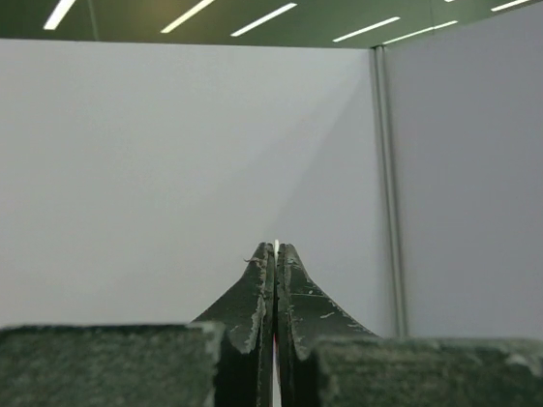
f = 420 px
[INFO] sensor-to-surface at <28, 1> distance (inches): 87.7
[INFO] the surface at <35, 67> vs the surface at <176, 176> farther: surface at <176, 176>
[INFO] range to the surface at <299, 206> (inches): 36.6
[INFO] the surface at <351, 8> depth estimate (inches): 117.0
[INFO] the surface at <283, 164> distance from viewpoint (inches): 35.5
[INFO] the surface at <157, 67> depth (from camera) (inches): 29.7
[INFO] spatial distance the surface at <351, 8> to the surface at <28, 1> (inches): 80.7
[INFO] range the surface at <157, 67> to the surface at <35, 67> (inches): 7.7
